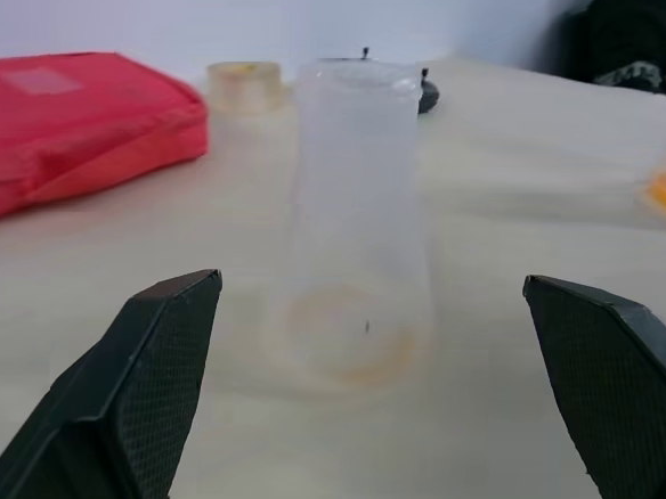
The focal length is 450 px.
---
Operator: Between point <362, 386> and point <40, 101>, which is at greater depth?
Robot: point <40, 101>
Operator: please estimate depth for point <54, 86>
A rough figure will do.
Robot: 362 millimeters
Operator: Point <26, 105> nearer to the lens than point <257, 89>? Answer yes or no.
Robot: yes
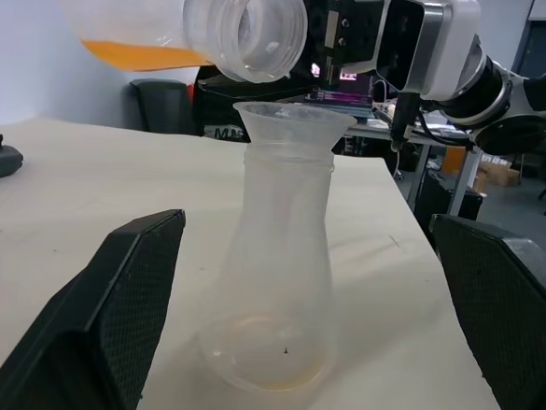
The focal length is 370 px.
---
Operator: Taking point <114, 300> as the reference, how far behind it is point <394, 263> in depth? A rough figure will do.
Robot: 279 millimeters
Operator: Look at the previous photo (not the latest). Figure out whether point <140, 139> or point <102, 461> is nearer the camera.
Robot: point <102, 461>
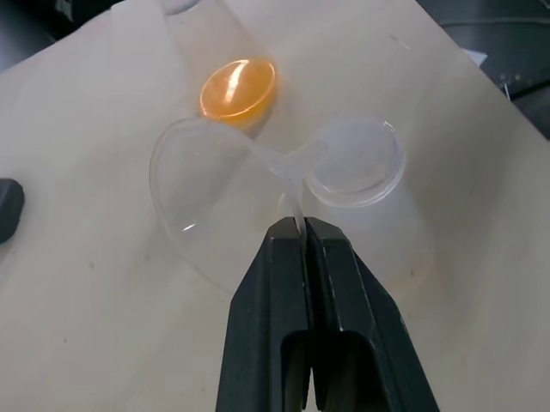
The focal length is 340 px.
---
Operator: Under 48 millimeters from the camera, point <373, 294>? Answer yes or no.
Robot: no
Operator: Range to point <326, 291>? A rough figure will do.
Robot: 64 millimeters
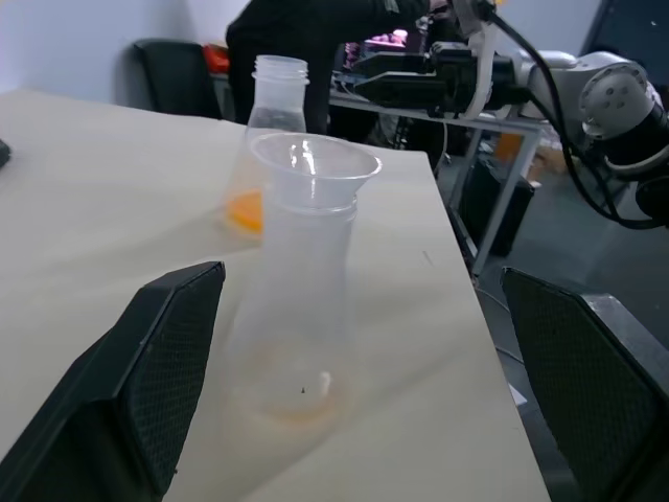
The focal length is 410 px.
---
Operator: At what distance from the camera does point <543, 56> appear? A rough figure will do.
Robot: 320 millimeters
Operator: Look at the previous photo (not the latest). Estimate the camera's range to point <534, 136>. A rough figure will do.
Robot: 253 millimeters
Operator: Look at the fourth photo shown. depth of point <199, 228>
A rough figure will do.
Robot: 395 millimeters
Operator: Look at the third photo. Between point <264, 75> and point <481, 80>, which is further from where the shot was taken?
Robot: point <264, 75>
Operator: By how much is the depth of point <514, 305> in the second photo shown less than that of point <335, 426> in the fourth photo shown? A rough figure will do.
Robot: 157 millimeters
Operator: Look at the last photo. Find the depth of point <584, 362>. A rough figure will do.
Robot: 70 millimeters
